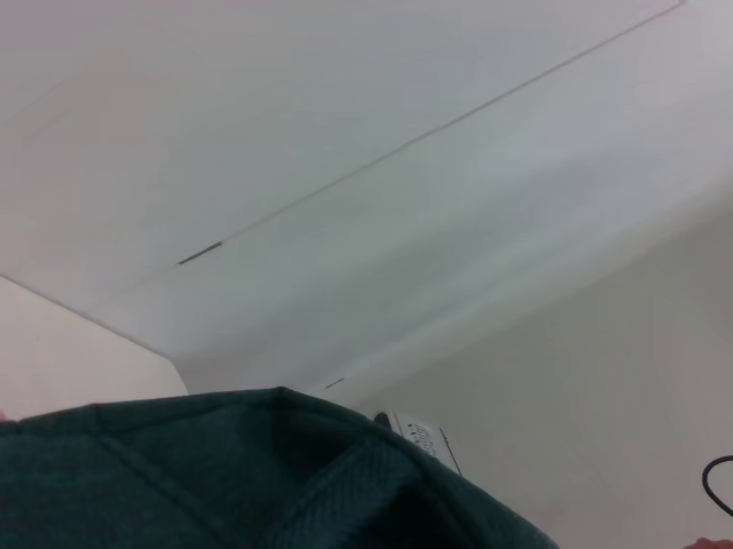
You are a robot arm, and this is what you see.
I need to know: is the spot at pixel [411, 273] over 200 cm from the camera? (yes/no)
no
Distance of the spot at pixel [578, 422] from the lens? Answer in cm. Round it.
142
please estimate depth for the spot at pixel [436, 66]
Answer in cm. Round it.
53
Estimate the real-world distance between the spot at pixel [411, 273] and the spot at pixel [219, 252]. Answer in cm. Round it.
34
Compare the depth of the spot at pixel [219, 252] and the spot at pixel [455, 329]; which is closer to the camera?
spot at pixel [219, 252]
Compare the depth of the spot at pixel [546, 517] and the spot at pixel [347, 145]. Which is farther?
spot at pixel [546, 517]
How far from the spot at pixel [436, 66] is the spot at pixel [546, 517]? Answer in cm. Round it.
113
